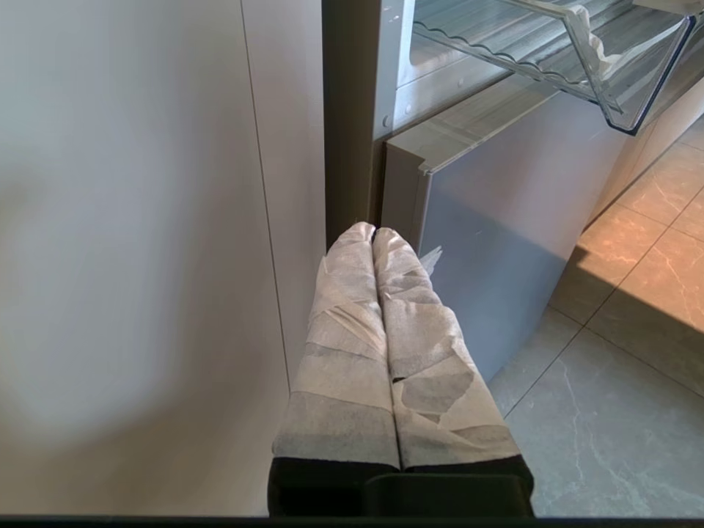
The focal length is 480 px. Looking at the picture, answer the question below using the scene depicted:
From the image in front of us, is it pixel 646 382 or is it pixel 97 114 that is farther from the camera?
pixel 646 382

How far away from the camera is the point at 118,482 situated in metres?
0.428

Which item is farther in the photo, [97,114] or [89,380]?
[89,380]

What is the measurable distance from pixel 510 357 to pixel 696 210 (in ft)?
3.218

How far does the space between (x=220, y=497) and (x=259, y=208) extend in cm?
41.9

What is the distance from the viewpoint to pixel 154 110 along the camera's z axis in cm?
27.1

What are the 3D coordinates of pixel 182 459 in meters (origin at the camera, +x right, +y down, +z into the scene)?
(-0.178, 0.203, 0.487)

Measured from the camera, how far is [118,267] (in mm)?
308

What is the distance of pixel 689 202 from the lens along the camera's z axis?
5.449 feet

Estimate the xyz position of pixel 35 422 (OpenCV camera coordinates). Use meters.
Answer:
(-0.222, 0.111, 0.322)

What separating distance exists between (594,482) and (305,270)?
0.875 metres

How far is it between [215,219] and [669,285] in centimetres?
144.3

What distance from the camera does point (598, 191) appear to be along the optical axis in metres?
0.895

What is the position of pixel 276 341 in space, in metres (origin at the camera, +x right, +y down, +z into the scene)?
(-0.083, 0.082, 0.506)

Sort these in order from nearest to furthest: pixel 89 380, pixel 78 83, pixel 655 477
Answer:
pixel 78 83 < pixel 89 380 < pixel 655 477

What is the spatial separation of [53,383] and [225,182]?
18.2 centimetres

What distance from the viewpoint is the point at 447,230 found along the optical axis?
0.467 metres

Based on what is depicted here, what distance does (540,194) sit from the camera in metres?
0.643

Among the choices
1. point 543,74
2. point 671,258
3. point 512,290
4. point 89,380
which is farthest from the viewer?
point 671,258

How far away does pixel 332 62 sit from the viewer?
0.387m

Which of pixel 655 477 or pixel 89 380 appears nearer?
pixel 89 380

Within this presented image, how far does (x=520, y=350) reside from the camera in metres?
1.220

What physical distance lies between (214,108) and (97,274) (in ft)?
0.425
